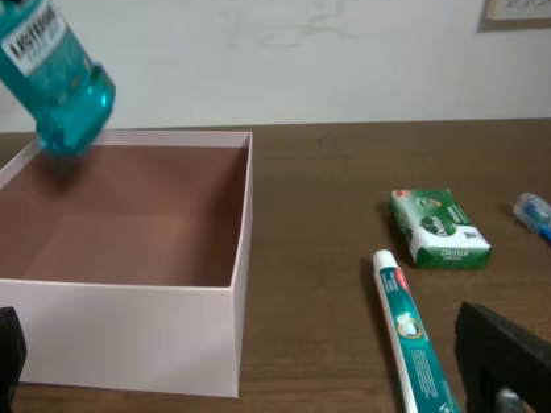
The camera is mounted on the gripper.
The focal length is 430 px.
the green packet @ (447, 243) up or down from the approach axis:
down
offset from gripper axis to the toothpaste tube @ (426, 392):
4 inches to the right / 6 inches down
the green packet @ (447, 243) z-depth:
13 inches
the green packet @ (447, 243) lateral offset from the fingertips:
7 inches to the right
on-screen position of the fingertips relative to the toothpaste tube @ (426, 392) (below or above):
above
